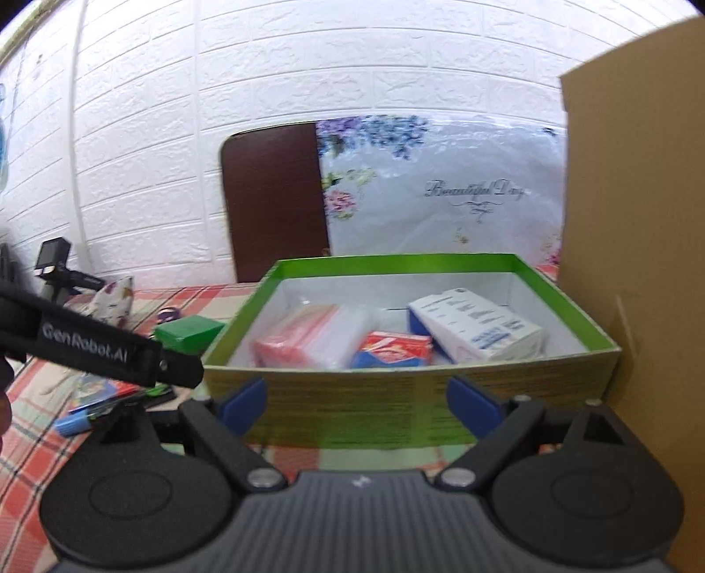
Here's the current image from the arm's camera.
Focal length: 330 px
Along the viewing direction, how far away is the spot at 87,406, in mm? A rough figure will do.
213
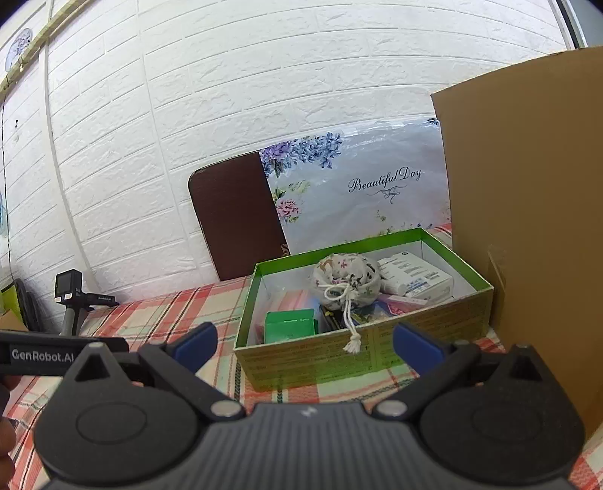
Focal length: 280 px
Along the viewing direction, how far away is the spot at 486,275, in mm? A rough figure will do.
278
